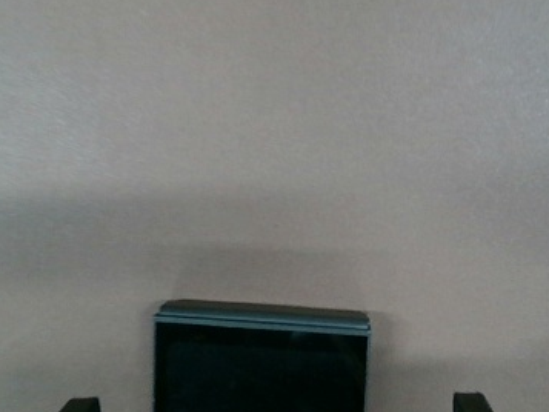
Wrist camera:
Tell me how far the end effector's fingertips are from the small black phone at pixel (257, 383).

Roughly 28mm.

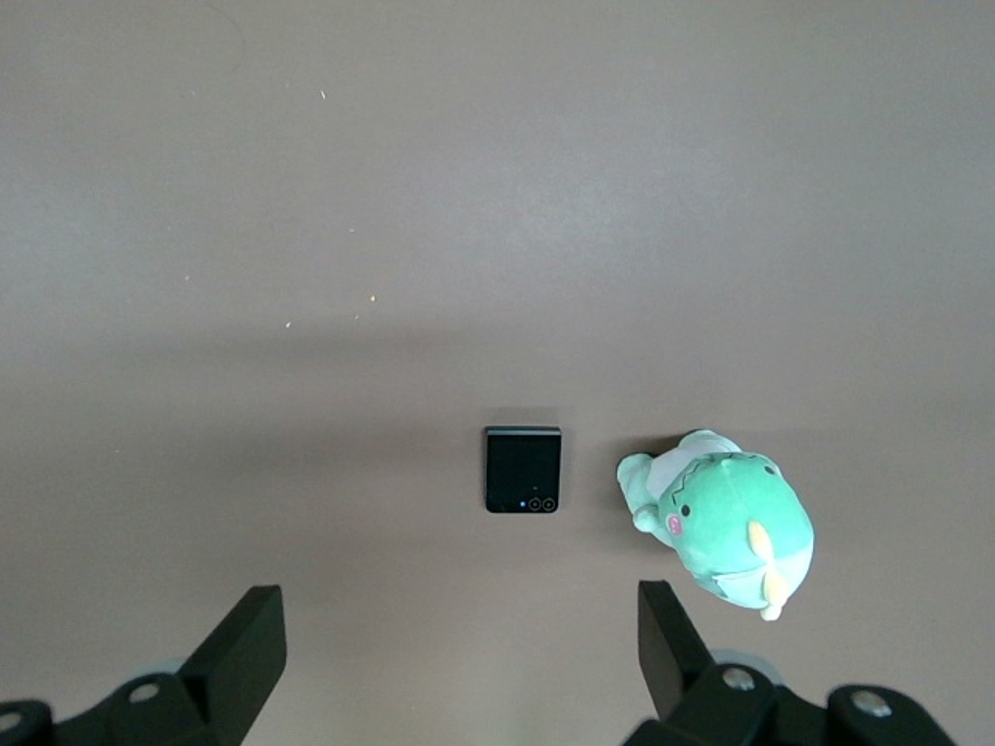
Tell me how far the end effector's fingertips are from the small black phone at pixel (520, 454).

Roughly 407mm.

